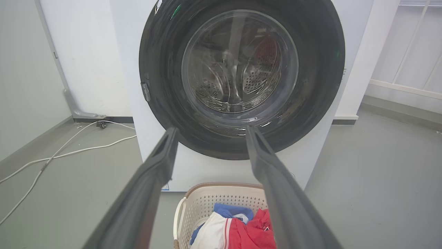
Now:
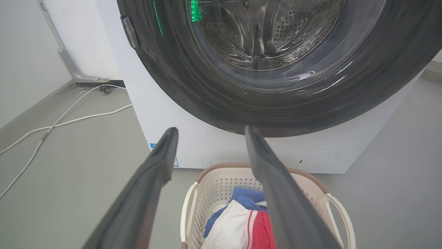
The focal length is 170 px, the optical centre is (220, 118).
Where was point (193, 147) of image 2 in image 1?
[182, 171]
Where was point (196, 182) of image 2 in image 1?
[184, 197]
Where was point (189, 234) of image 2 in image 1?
[179, 236]
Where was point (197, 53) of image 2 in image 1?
[187, 103]
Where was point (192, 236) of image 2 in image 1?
[182, 239]
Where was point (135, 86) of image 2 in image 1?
[142, 124]
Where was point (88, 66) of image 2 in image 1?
[87, 104]
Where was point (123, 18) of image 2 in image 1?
[142, 84]
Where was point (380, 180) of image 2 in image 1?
[334, 196]
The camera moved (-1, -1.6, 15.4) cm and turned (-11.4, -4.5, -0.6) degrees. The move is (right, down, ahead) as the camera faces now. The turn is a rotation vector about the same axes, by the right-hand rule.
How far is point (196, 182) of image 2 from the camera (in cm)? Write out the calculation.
Same point in image 1: (184, 197)
Lens distortion: small
Corrected for the turn = (184, 197) rotated by (11.4, 4.5, 0.6) degrees = (199, 158)
Parallax in y = 158 - 182 = -24 px
Pixels from centre = 158 - 118 = 40 px
Depth = (focal length * move down - pixels from centre * move ahead) / parallax = (170 * (-1.6) - 40 * 15.4) / (-24) = (-272 - 616) / (-24) = -888 / (-24) = 37.0 cm
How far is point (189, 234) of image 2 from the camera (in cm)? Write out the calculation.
Same point in image 1: (179, 236)
Lens distortion: small
Corrected for the turn = (179, 236) rotated by (11.4, 4.5, 0.6) degrees = (196, 190)
Parallax in y = 190 - 234 = -44 px
Pixels from centre = 190 - 118 = 72 px
Depth = (focal length * move down - pixels from centre * move ahead) / parallax = (170 * (-1.6) - 72 * 15.4) / (-44) = (-272 - 1108.8) / (-44) = -1380.8 / (-44) = 31.4 cm
